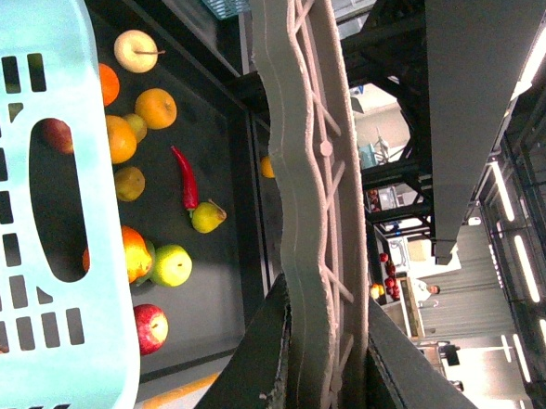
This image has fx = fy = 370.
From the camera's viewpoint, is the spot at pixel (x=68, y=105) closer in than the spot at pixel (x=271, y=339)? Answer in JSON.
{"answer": false}

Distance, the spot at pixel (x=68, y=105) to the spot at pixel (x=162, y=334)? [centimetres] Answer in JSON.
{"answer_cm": 45.6}

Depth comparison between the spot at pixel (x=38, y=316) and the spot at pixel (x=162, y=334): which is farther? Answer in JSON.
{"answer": "spot at pixel (x=162, y=334)"}

